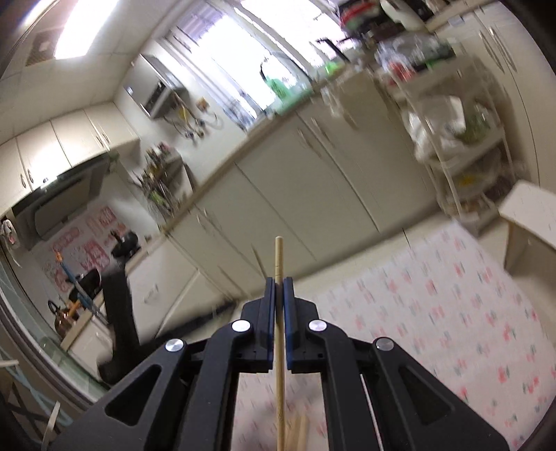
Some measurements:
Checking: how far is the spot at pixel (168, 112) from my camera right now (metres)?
1.354 metres

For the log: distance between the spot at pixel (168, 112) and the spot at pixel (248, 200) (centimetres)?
114.7 centimetres

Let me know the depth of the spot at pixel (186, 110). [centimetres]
131.5 centimetres

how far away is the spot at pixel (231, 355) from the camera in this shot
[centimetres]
6.4 centimetres

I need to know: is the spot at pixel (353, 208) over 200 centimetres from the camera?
no

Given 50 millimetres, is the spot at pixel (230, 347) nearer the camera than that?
no

